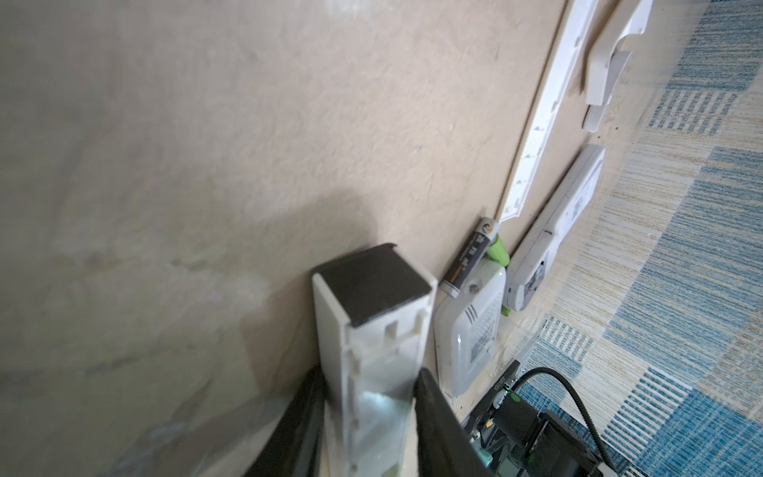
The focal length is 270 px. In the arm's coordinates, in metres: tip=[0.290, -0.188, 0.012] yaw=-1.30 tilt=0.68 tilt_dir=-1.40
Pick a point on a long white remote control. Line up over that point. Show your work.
Long white remote control: pixel (372, 284)
Spot straight below the gripper: (364, 384)
Offset right in the picture ≈ 0.001 m
Offset up in the picture ≈ 0.044 m
Picture right, in the arm's axes = (cos(yaw), sin(yaw)) = (cos(-1.30), sin(-1.30)) = (0.267, -0.964)
Picture up, in the arm's axes = (-sin(yaw), cos(yaw)) = (0.964, 0.267)
Move = offset right × picture right + offset up × picture up = 0.001 × (0.267, -0.964) + 0.044 × (0.964, 0.267) = (0.043, 0.011) m
Goal = tip + move = (0.290, -0.188) + (0.043, 0.011) = (0.333, -0.177) m
Length of the move = √(0.043² + 0.011²) = 0.044 m
Lined up before the move (within 0.02 m)? 0.044 ≥ 0.02, so no
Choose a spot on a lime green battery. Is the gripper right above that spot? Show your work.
Lime green battery: pixel (497, 251)
Spot straight below the gripper: (364, 384)
Offset right in the picture ≈ 0.103 m
Offset up in the picture ≈ 0.006 m
Picture right, in the arm's axes = (cos(yaw), sin(yaw)) = (cos(-1.30), sin(-1.30)) = (0.267, -0.964)
Picture up, in the arm's axes = (-sin(yaw), cos(yaw)) = (0.964, 0.267)
Move = offset right × picture right + offset up × picture up = 0.103 × (0.267, -0.964) + 0.006 × (0.964, 0.267) = (0.033, -0.098) m
Goal = tip + move = (0.290, -0.188) + (0.033, -0.098) = (0.323, -0.286) m
Length of the move = √(0.033² + (-0.098)²) = 0.103 m
Lined up (within 0.02 m)? 0.103 ≥ 0.02, so no
